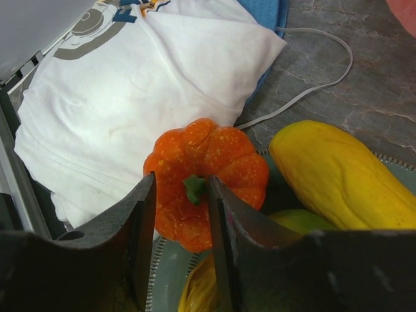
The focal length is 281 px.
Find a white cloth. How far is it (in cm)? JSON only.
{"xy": [151, 92], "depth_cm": 21.9}
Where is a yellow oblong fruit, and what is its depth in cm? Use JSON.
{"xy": [340, 178], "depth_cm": 14.1}
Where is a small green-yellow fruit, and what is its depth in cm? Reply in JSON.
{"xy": [301, 221], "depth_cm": 14.2}
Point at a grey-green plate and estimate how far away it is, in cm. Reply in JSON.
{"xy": [167, 260], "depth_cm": 20.1}
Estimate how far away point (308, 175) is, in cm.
15.3
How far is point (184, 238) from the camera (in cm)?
15.5
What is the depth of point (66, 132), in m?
0.239
